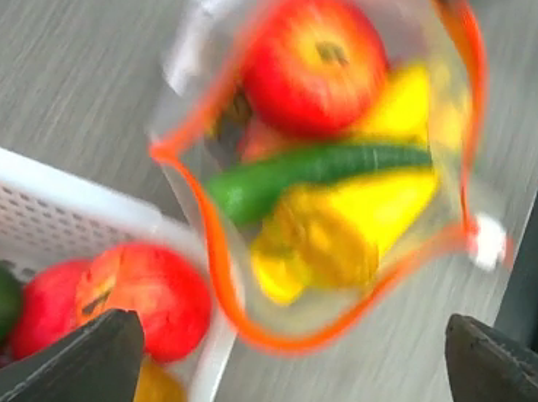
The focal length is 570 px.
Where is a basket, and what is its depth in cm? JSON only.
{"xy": [43, 214], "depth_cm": 32.6}
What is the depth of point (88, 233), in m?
0.330
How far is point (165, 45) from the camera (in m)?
0.439
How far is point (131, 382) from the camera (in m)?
0.141
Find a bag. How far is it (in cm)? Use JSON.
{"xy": [318, 123], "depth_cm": 28.6}
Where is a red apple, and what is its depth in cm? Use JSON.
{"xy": [318, 61], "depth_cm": 28.1}
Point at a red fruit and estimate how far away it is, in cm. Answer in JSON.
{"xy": [143, 278], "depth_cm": 27.7}
